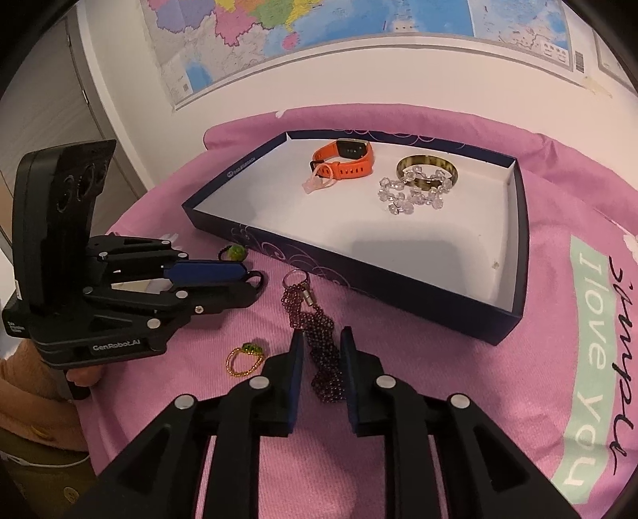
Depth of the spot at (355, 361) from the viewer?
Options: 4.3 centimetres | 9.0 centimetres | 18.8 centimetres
9.0 centimetres
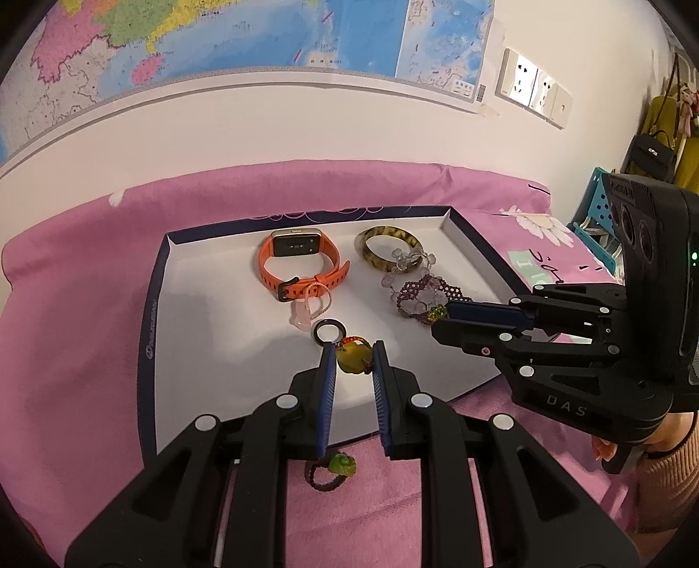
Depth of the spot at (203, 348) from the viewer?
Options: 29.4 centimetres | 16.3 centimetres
16.3 centimetres
